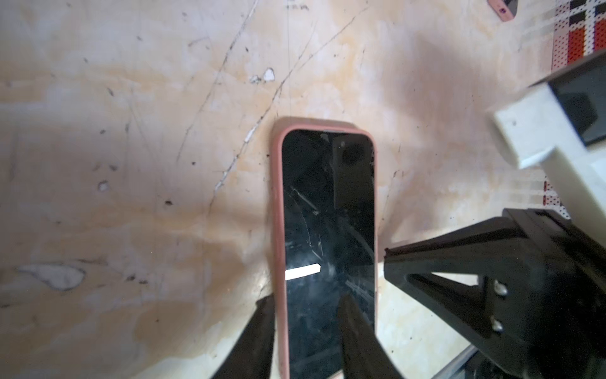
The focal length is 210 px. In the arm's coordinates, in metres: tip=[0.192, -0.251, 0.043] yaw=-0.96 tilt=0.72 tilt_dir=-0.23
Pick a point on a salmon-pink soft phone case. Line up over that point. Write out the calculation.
Salmon-pink soft phone case: at (282, 336)
Going straight down, the gripper lands at: (279, 287)
Gap right in the image ≈ 0.002 m
Gap up in the image ≈ -0.026 m
Image right, in the arm's axes = (cos(yaw), sin(yaw)) = (cos(-0.96), sin(-0.96)) = (0.574, -0.819)
Image up, in the arm's axes = (-sin(yaw), cos(yaw)) = (0.819, 0.574)
Move = gap right × image right + gap up × image up = 0.002 × (0.574, -0.819) + (-0.026) × (0.819, 0.574) = (-0.020, -0.017) m
New position = tip + move = (0.192, -0.251) + (-0.020, -0.017) = (0.172, -0.268) m
Length of the move = √((-0.020)² + (-0.017)²) = 0.026 m
Lined up to begin with (within 0.02 m)? 0.026 ≥ 0.02, so no
